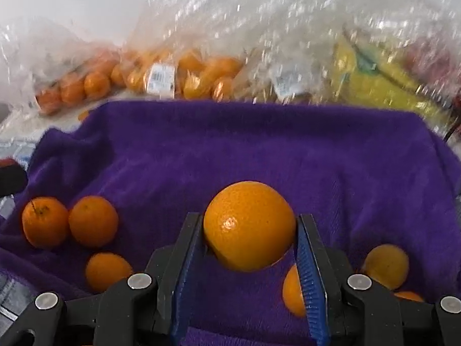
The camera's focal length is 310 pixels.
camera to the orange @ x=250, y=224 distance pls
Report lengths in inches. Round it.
Approx. 4 in.
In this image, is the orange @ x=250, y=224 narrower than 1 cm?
Nope.
